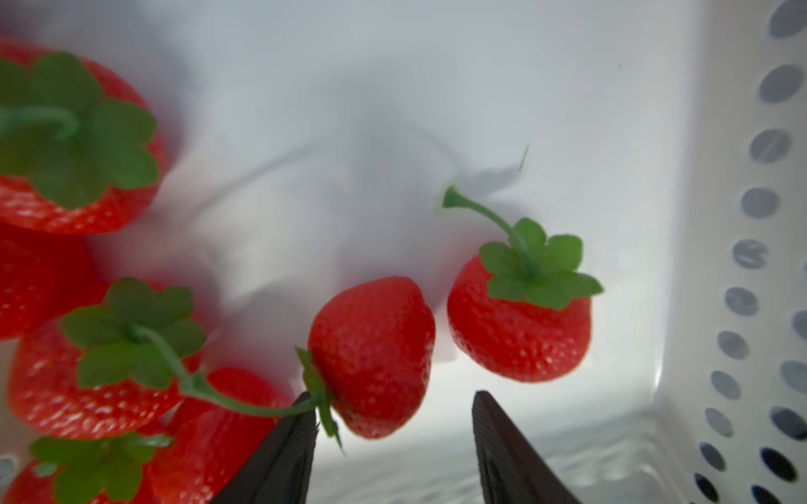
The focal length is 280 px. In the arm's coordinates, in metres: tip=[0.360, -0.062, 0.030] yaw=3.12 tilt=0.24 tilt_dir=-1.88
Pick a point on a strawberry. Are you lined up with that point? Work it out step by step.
Strawberry: pixel (82, 158)
Spot straight below the gripper: (397, 407)
Error right in the image ~ -0.069 m
Error up in the image ~ 0.075 m
Image right, in the arm's axes = (cos(yaw), sin(yaw)) = (cos(3.12), sin(3.12)) = (-1.000, 0.022)
Image up, in the arm's axes = (-sin(yaw), cos(yaw)) = (-0.022, -1.000)
Move = error right * image right + error up * image up = -0.069 * (-1.000, 0.022) + 0.075 * (-0.022, -1.000) = (0.067, -0.077) m
New position = tip + move = (0.360, -0.062) + (0.067, -0.077) = (0.427, -0.139) m
Length of the move = sqrt(0.067**2 + (-0.077)**2) = 0.102 m
Lined up (within 0.02 m)? 0.102 >= 0.02, so no
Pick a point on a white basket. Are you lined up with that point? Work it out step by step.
White basket: pixel (368, 100)
Spot straight below the gripper: (397, 407)
Error right in the image ~ -0.008 m
Error up in the image ~ 0.093 m
Image right, in the arm's axes = (cos(yaw), sin(yaw)) = (cos(3.12), sin(3.12)) = (-1.000, 0.022)
Image up, in the arm's axes = (-sin(yaw), cos(yaw)) = (-0.022, -1.000)
Move = error right * image right + error up * image up = -0.008 * (-1.000, 0.022) + 0.093 * (-0.022, -1.000) = (0.006, -0.093) m
New position = tip + move = (0.360, -0.062) + (0.006, -0.093) = (0.366, -0.155) m
Length of the move = sqrt(0.006**2 + (-0.093)**2) = 0.093 m
Lined up (within 0.02 m)? 0.093 >= 0.02, so no
